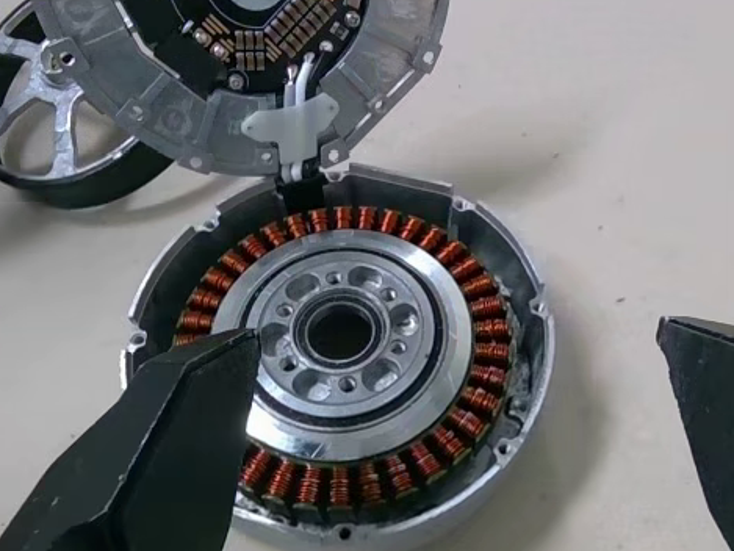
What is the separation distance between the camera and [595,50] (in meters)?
0.242

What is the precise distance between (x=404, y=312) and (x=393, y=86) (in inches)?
2.30

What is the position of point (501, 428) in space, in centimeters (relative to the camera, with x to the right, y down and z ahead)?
(3.0, 3.4, 13.8)

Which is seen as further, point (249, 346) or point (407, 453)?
point (407, 453)

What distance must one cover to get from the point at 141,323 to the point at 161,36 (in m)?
0.065

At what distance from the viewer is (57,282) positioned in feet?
0.623

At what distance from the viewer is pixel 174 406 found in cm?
7.3

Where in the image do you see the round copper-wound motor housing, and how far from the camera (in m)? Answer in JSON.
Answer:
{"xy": [341, 373], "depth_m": 0.137}

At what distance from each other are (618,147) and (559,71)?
4.6 centimetres

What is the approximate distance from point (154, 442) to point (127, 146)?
140mm

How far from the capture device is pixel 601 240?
7.22 inches

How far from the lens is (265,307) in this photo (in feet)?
0.483

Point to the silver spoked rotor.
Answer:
(44, 113)

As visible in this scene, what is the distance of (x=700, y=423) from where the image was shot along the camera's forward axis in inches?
3.45

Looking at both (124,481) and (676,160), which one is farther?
(676,160)

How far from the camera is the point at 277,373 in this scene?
0.452 feet

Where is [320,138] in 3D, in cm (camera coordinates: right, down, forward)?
(-1.2, -3.5, 16.1)

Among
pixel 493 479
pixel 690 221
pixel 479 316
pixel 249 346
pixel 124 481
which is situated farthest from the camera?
pixel 690 221

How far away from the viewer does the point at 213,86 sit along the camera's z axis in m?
0.150
